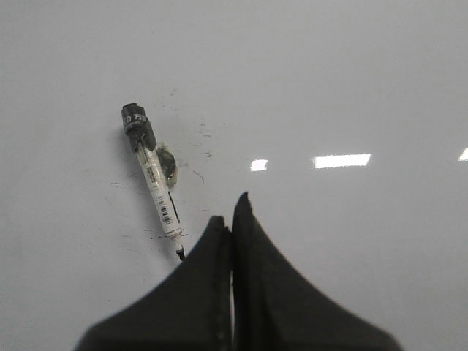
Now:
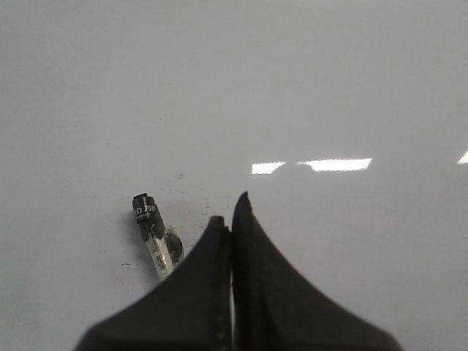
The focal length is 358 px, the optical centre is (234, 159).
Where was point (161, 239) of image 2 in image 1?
[153, 151]
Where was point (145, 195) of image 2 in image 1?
[134, 105]
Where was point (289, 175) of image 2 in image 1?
[290, 92]
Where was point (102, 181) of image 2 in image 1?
[90, 97]
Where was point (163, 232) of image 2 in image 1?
[154, 145]
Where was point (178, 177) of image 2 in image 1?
[171, 93]
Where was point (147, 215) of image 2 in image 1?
[137, 123]
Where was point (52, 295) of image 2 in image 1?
[34, 214]
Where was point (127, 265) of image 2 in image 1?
[116, 184]
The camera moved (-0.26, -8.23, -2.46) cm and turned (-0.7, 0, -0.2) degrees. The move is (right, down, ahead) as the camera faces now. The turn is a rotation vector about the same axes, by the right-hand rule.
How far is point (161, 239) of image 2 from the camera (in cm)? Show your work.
Same point in image 1: (153, 151)
Lens distortion: small
With the camera's turn undone = (153, 151) rotated by (0.7, 0, 0.2) degrees = (153, 146)
Shift in y = 146 - 239 = -93 px
Pixels from centre = 146 - 159 = -13 px
Depth = (focal length × move down - pixels from centre × move ahead) / shift = (358 × (-8.23) - (-13) × (-2.46)) / (-93) = (-2946.34 - 31.98) / (-93) = -2978.32 / (-93) = 32.0 cm
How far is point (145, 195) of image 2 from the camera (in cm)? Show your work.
Same point in image 1: (134, 105)
Lens distortion: small
With the camera's turn undone = (134, 105) rotated by (0.7, 0, 0.2) degrees = (134, 100)
Shift in y = 100 - 195 = -95 px
Pixels from centre = 100 - 159 = -59 px
Depth = (focal length × move down - pixels from centre × move ahead) / shift = (358 × (-8.23) - (-59) × (-2.46)) / (-95) = (-2946.34 - 145.14) / (-95) = -3091.48 / (-95) = 32.5 cm
